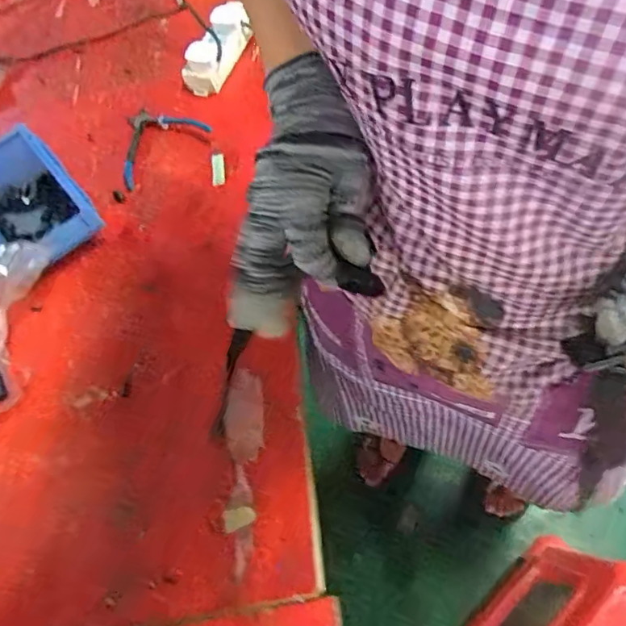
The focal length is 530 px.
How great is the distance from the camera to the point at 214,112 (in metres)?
0.78

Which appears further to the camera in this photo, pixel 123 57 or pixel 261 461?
pixel 123 57

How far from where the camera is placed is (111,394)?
0.61 metres

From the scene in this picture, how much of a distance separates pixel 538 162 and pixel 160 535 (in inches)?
19.43

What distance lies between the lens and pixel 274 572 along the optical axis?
507mm

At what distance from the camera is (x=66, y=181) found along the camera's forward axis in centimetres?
67.7

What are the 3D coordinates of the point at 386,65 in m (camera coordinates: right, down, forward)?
(0.032, -0.104, 0.213)

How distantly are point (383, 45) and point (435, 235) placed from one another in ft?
0.39

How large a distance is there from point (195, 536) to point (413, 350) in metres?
0.30

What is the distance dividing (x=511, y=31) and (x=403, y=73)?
0.158 feet

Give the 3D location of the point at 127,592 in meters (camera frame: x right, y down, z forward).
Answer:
(-0.160, 0.248, 0.535)

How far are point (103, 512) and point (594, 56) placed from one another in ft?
1.85

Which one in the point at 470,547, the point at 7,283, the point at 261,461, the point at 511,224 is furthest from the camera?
the point at 470,547

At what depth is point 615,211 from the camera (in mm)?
237

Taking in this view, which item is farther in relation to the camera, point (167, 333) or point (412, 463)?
point (412, 463)

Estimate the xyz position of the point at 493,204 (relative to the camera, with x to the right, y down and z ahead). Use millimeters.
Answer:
(92, -55, 255)

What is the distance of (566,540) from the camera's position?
113.5cm

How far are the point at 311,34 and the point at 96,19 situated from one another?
906mm

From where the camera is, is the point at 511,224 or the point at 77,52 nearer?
the point at 511,224

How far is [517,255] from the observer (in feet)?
0.91

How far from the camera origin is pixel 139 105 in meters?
0.82

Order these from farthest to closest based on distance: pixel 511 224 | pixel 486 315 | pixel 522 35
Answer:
1. pixel 486 315
2. pixel 511 224
3. pixel 522 35

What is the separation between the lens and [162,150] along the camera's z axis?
769 mm
